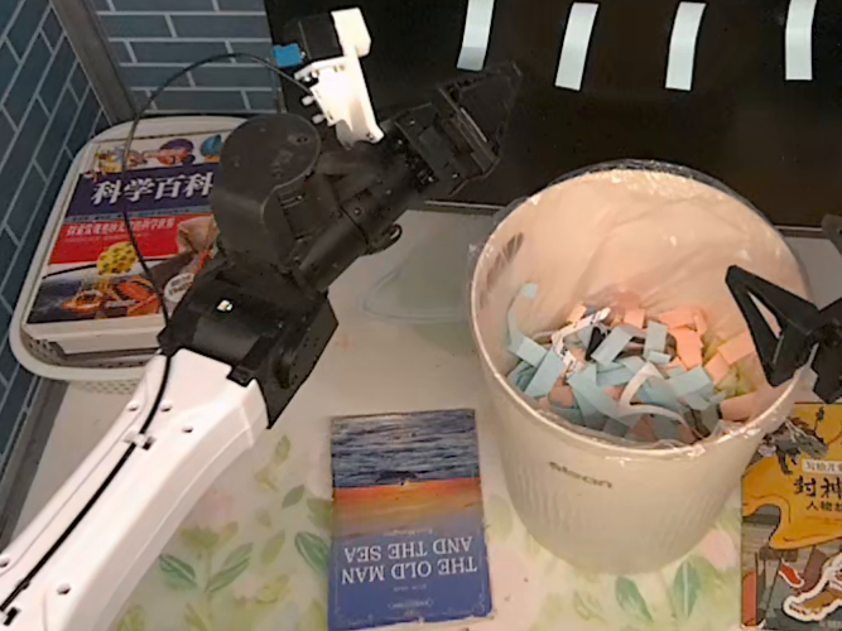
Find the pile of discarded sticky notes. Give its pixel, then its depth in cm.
(622, 370), 85.7 cm
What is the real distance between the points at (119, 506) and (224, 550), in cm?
46.5
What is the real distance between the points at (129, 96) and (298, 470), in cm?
56.9
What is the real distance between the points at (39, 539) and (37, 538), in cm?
0.2
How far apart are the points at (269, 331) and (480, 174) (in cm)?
16.2
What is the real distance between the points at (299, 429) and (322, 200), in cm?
47.2
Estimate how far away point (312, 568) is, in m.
0.87
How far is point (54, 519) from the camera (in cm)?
44.9
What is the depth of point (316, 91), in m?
0.61
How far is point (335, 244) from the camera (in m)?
0.60
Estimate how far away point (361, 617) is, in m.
0.82
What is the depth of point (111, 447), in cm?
47.9
